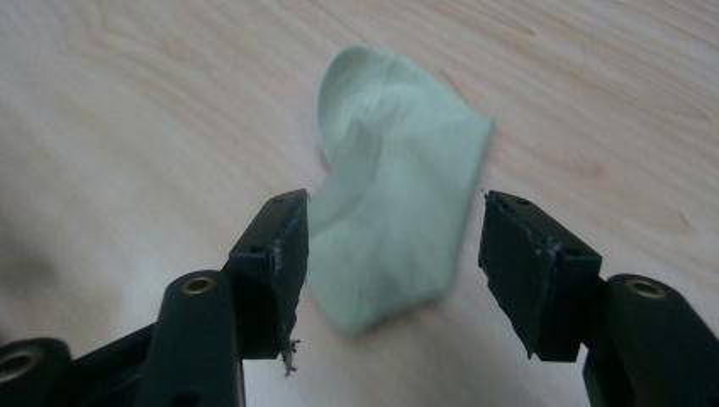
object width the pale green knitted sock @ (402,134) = 2.5 inches
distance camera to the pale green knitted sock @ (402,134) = 7.5 inches
